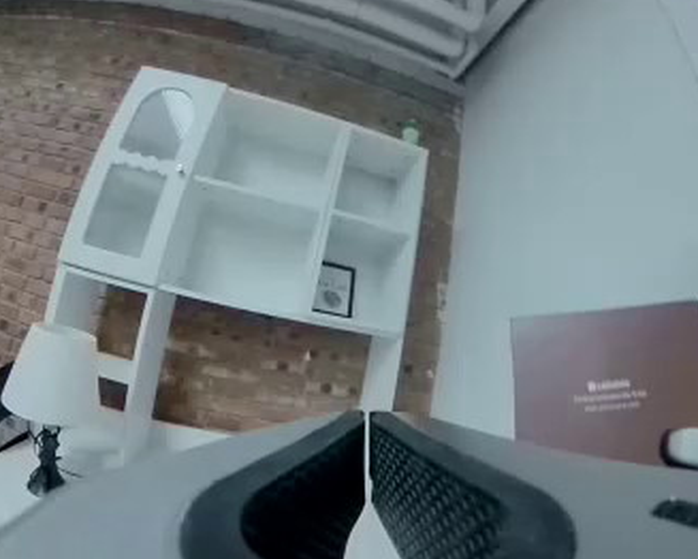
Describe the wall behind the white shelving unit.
It is a brick wall in reddish-brown tones.
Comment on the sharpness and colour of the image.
The image is somewhat soft and blurry, with a cool bluish tint.
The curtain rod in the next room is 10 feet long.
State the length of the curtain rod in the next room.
10 feet
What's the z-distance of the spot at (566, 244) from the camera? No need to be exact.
Around 799 millimetres.
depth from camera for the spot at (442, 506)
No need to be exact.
Around 71 millimetres.
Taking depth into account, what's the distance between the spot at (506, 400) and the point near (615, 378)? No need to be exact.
Around 833 millimetres.
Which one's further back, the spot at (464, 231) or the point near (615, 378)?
The spot at (464, 231).
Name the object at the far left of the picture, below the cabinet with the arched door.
It is a table lamp with a white shade and a dark base.
